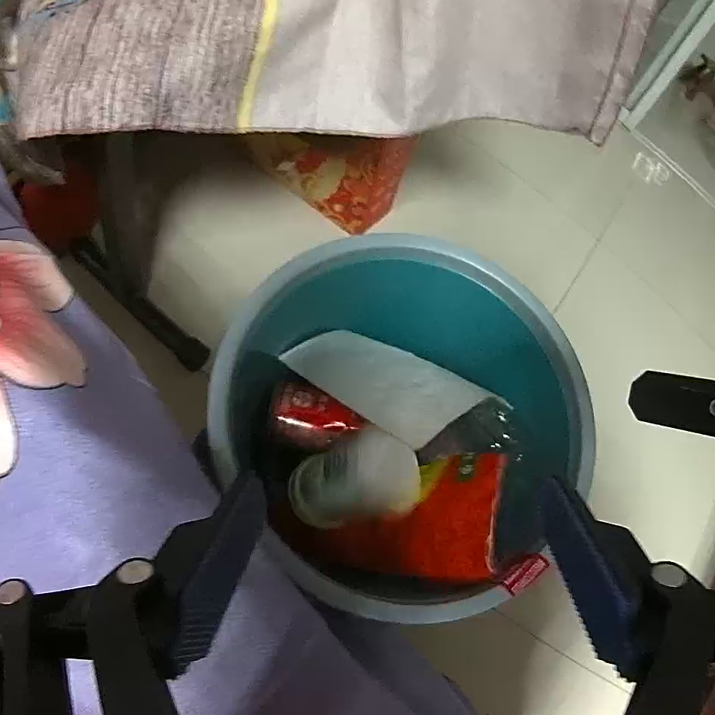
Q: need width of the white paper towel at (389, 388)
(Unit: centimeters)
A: Looks like 5.0 cm.
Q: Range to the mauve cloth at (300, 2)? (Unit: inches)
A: About 12.7 in.
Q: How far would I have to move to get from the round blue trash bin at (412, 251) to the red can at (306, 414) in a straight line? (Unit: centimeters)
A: roughly 13.2 cm
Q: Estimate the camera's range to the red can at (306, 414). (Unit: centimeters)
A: That's 31.4 cm.
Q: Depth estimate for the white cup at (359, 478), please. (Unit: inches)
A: The camera is 10.4 in from the white cup at (359, 478).
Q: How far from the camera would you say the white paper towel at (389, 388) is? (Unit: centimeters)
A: 28.2 cm, roughly.
